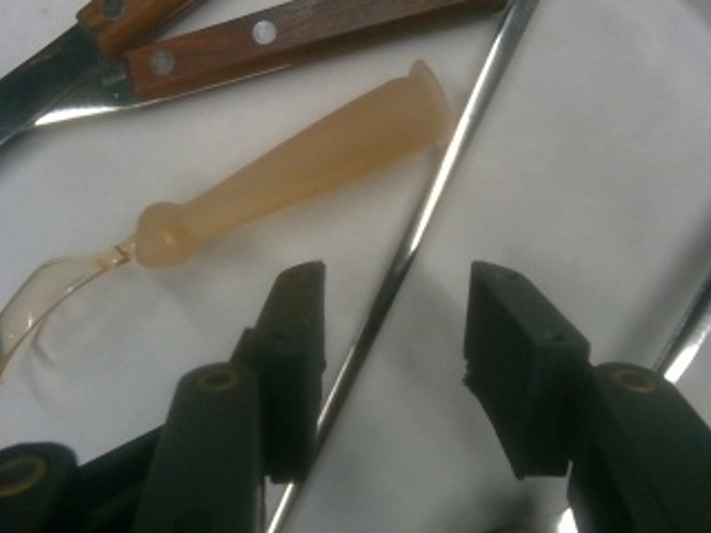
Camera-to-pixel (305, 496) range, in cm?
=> 12.8
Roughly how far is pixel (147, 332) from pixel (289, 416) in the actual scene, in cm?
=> 7.3
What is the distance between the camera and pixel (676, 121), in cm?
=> 12.7
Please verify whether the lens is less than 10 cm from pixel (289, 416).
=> Yes
